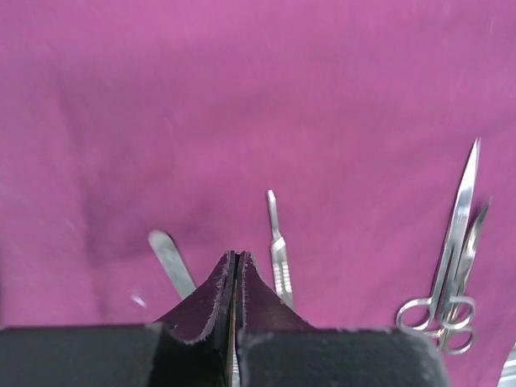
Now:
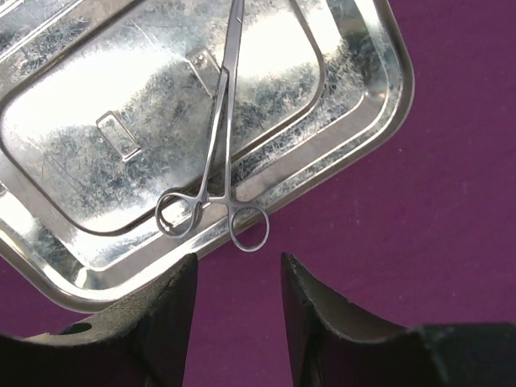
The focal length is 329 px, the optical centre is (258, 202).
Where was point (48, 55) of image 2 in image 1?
out of view
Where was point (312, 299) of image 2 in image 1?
on the gripper
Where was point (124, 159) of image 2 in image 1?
out of view
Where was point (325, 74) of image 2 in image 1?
out of view
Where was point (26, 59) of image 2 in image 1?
out of view
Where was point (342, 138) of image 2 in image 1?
out of view
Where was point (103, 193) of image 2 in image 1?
out of view
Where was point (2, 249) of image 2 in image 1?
out of view
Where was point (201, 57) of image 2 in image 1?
out of view
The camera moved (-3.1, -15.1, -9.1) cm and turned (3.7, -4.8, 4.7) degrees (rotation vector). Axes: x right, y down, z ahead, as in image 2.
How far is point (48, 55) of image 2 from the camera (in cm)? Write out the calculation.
Match in image 1: out of view, so can't triangulate
Depth ≈ 16.2 cm
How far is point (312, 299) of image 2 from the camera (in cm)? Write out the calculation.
Match in image 1: it moves with the camera, so can't triangulate
Depth ≈ 9.0 cm
